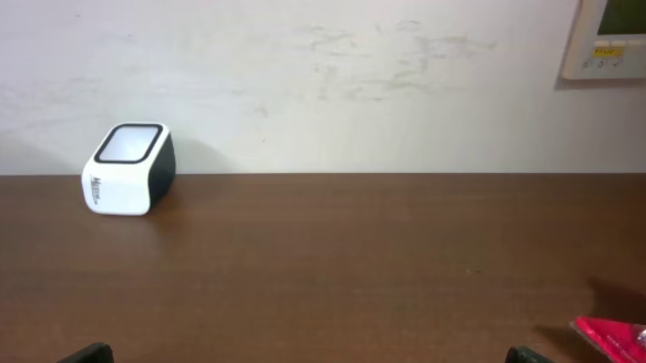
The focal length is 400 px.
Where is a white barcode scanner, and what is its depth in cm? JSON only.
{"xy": [129, 172], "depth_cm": 49.5}
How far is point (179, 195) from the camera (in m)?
0.569
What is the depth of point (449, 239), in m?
0.455
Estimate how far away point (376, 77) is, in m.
0.570
